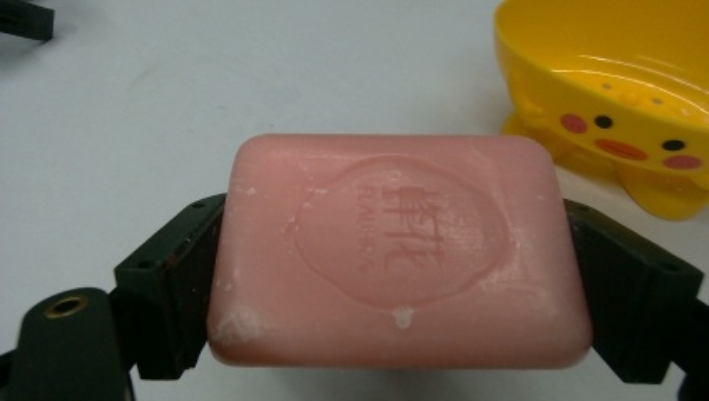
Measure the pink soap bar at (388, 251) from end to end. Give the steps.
True size ≈ 7.2 cm
Edges: (219, 251), (572, 251)
Size in the image = 572 − 219 = 353 px
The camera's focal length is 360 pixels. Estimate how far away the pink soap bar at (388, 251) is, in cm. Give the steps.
Depth = focal length × true size ÷ size in the image = 360 × 7.2 ÷ 353 = 7.3 cm
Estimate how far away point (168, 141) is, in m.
0.207
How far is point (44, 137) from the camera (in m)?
0.219
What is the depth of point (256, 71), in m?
0.231
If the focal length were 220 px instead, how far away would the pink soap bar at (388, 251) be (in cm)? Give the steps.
Depth = focal length × true size ÷ size in the image = 220 × 7.2 ÷ 353 = 4.5 cm
